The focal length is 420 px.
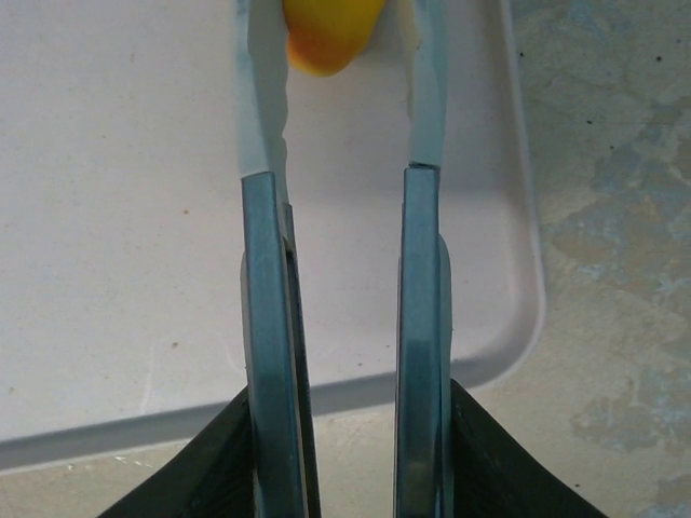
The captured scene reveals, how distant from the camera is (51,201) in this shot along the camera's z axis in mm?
166

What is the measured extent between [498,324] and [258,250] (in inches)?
4.93

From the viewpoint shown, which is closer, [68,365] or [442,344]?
[442,344]

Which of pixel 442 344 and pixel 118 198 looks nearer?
pixel 442 344

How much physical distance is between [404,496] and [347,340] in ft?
0.336

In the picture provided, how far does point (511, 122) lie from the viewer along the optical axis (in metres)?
0.157

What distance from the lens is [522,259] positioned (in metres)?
0.166

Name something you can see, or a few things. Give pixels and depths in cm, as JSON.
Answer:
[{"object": "tray", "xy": [107, 216], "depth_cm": 16.7}]

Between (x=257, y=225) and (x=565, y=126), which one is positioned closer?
(x=257, y=225)

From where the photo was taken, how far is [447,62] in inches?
5.90

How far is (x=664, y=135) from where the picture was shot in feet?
0.516

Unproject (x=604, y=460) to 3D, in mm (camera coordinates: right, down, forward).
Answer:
(114, 90, 185)

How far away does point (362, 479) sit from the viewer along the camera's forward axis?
0.190 metres

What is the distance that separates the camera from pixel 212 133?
6.29 inches

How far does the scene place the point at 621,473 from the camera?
0.186 metres

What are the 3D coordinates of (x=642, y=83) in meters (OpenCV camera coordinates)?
(0.109, -0.064, 0.154)

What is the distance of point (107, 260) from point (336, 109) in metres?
0.110

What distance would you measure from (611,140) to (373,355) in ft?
0.408
